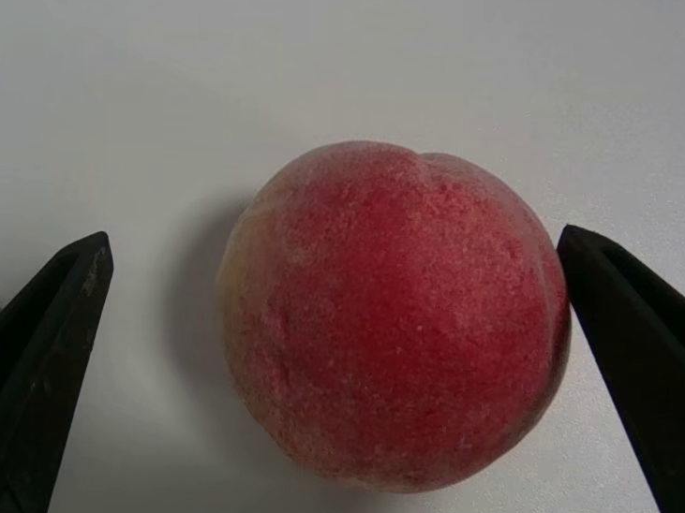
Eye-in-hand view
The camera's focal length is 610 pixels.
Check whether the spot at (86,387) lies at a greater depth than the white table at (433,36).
No.
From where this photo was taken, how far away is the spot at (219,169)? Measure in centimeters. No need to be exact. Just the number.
18
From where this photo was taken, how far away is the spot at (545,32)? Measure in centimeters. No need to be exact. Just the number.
20
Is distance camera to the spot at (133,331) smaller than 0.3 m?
Yes.
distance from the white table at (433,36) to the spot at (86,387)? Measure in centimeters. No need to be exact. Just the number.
15
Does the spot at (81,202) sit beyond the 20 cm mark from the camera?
No.
